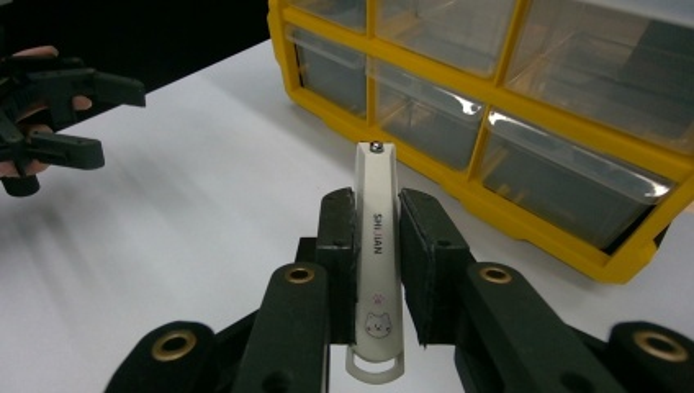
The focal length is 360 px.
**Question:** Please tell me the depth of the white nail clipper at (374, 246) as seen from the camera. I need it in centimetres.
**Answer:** 9 cm

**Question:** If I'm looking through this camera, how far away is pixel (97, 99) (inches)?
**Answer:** 12 in

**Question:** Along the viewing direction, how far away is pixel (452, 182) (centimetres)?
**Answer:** 32 cm

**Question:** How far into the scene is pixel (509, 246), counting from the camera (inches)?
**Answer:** 12 in

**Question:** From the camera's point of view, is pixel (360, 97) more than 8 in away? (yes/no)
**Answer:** Yes

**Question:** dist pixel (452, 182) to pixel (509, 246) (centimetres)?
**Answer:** 7 cm

